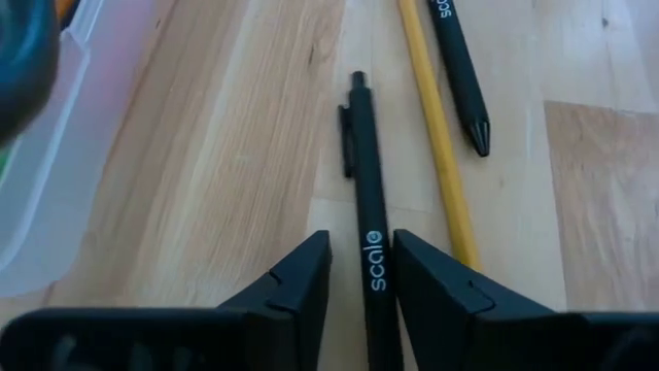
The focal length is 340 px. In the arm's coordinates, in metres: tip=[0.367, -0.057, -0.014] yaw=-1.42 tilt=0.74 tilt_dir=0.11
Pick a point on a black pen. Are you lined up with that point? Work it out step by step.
Black pen: pixel (463, 80)
Going straight down, the gripper lands at: (362, 247)
Error right in the image ≈ 0.036 m
Error up in the image ≈ 0.056 m
Image right, in the arm's axes = (cos(yaw), sin(yaw)) = (cos(-1.42), sin(-1.42)) = (0.150, -0.989)
Image up, in the arm's axes = (-sin(yaw), cos(yaw)) = (0.989, 0.150)
Move = error right * image right + error up * image up = 0.036 * (0.150, -0.989) + 0.056 * (0.989, 0.150) = (0.061, -0.027) m
Target = tip + move = (0.367, -0.057) + (0.061, -0.027) = (0.428, -0.084) m
Length of the move = sqrt(0.061^2 + (-0.027)^2) = 0.067 m
Lined up (within 0.02 m)? 0.067 >= 0.02, so no
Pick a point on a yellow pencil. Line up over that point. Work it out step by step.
Yellow pencil: pixel (460, 231)
Going straight down, the gripper lands at: (362, 247)
Error right in the image ≈ 0.029 m
Error up in the image ≈ 0.003 m
Image right, in the arm's axes = (cos(yaw), sin(yaw)) = (cos(-1.42), sin(-1.42)) = (0.150, -0.989)
Image up, in the arm's axes = (-sin(yaw), cos(yaw)) = (0.989, 0.150)
Move = error right * image right + error up * image up = 0.029 * (0.150, -0.989) + 0.003 * (0.989, 0.150) = (0.007, -0.028) m
Target = tip + move = (0.367, -0.057) + (0.007, -0.028) = (0.374, -0.085) m
Length of the move = sqrt(0.007^2 + (-0.028)^2) = 0.029 m
Lined up to begin with (within 0.02 m)? 0.029 >= 0.02, so no
